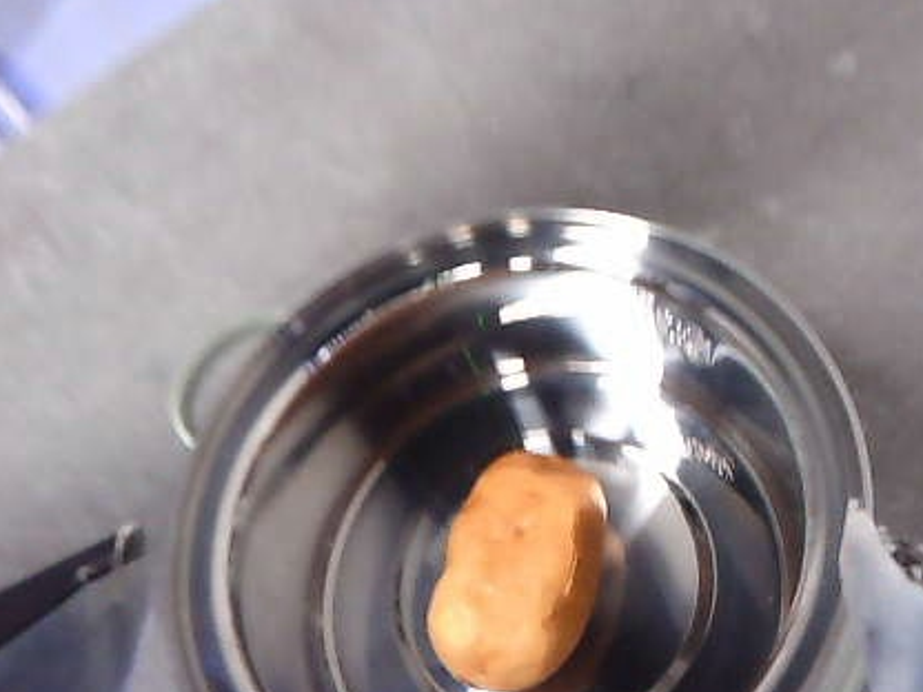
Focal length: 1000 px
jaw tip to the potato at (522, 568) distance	9 inches
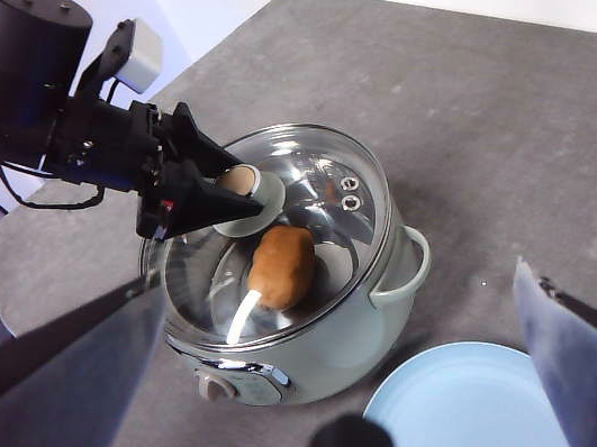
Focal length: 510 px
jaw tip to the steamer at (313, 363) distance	12 inches
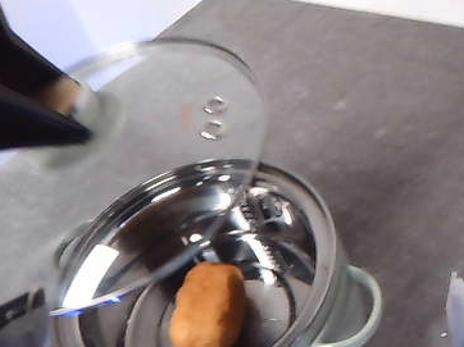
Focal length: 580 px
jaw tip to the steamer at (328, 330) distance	11 inches
